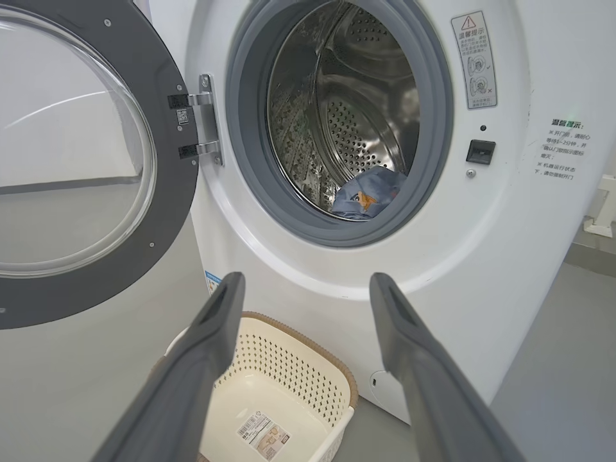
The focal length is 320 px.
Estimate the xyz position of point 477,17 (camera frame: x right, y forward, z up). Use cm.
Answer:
(13.6, 25.2, 17.2)

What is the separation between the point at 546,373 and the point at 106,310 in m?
0.95

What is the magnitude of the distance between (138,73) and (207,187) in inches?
7.98

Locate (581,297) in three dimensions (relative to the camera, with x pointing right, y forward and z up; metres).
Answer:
(0.674, 0.786, -0.164)

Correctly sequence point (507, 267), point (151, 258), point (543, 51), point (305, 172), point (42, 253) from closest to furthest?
point (543, 51)
point (507, 267)
point (42, 253)
point (151, 258)
point (305, 172)

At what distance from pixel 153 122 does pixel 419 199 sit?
360mm

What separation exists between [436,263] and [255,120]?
33.2cm

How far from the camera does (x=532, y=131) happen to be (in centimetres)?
25.1

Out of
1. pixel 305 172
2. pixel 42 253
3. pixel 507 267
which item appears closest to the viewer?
pixel 507 267

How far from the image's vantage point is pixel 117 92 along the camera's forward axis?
1.241ft

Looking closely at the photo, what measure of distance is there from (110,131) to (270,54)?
238 mm

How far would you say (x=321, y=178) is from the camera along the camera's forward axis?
62.1 centimetres

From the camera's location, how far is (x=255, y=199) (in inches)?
20.01

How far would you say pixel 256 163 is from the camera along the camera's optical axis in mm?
496

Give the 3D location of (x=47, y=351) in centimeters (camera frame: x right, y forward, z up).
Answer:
(-55.7, 63.2, -25.9)

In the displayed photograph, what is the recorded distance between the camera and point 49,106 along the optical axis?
1.090ft

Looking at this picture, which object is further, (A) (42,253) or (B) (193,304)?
(B) (193,304)

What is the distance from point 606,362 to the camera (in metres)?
0.62

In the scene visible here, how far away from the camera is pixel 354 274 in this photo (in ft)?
1.47

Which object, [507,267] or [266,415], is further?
[266,415]

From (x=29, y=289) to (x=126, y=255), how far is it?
0.13m

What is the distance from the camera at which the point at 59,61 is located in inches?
12.76

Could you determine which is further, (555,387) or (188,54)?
(555,387)
